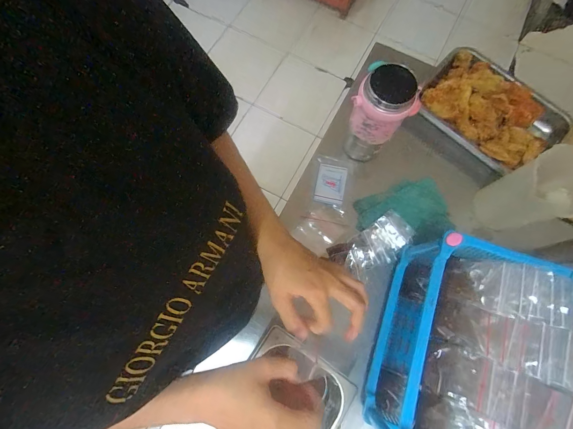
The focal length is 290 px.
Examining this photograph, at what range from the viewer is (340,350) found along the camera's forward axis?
1.817 ft

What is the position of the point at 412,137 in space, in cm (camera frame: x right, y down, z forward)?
(30.8, -18.9, 71.4)

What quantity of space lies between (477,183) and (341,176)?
32.8 centimetres

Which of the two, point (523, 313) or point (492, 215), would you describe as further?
point (492, 215)

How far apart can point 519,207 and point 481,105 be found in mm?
236

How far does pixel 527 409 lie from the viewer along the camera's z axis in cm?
36.2

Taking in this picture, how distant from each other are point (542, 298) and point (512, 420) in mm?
160

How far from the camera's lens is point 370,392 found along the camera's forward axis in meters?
0.504

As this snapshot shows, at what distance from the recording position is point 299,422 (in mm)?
268

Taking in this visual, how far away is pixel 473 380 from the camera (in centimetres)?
38.6

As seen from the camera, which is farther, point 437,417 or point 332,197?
point 332,197

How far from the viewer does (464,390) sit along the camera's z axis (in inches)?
15.09

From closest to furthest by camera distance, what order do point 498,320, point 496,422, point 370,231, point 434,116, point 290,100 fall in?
point 496,422, point 498,320, point 370,231, point 434,116, point 290,100

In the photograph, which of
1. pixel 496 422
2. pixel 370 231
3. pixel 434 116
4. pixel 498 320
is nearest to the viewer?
pixel 496 422

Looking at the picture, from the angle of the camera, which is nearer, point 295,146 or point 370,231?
point 370,231

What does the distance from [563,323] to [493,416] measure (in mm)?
153

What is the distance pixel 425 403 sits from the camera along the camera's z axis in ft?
1.277

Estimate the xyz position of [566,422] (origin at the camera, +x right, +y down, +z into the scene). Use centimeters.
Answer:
(33.5, 24.9, 34.9)

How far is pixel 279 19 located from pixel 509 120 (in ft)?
4.737

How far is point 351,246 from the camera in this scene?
583mm

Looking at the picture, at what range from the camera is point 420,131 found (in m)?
0.692

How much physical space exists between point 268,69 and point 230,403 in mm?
1809

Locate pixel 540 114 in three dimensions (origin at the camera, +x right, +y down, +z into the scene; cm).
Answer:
(58.6, -23.1, 67.2)
